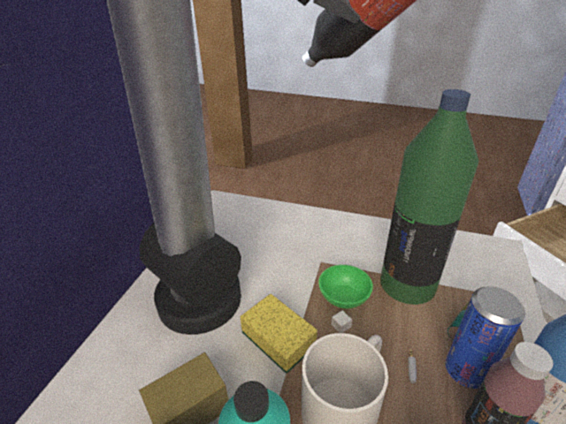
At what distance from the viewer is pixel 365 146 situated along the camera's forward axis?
2.359 meters

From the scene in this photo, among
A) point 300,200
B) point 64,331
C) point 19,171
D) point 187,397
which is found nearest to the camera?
point 187,397

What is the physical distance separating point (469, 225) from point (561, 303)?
0.560 m

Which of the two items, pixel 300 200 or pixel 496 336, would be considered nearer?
pixel 496 336

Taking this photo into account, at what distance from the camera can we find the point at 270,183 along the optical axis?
202.7 centimetres

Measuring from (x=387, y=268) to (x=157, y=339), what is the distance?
352mm

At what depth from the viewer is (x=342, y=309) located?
1.879ft

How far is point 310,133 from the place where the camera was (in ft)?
8.267

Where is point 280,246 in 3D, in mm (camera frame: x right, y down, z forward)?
(-4, 64, 691)

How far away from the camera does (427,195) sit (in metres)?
0.465

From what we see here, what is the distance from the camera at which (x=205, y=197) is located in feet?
1.518

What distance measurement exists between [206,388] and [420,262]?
0.322 meters

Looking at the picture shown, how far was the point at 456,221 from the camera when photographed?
1.620ft

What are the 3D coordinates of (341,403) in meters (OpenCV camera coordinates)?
(0.071, 0.230, 0.454)

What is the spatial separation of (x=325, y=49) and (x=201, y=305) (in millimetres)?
464

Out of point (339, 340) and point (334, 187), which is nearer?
point (339, 340)

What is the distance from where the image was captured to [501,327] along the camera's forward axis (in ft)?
1.295
